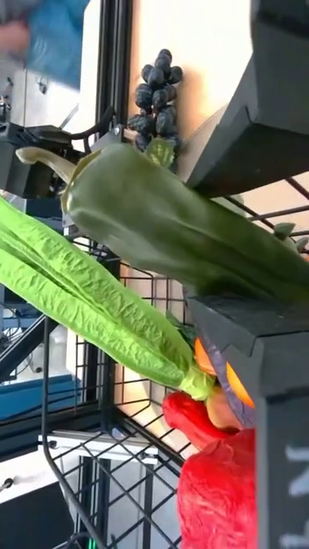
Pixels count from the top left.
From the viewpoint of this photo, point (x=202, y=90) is 11.6 inches away.
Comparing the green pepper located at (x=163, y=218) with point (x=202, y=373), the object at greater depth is point (x=202, y=373).
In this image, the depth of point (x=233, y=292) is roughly 4.0 inches.
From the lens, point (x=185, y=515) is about 4.2 inches away.
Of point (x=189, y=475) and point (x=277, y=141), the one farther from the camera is point (x=189, y=475).
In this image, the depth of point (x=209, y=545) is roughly 4.0 inches.
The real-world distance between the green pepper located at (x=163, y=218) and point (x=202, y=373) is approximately 7.3 inches.
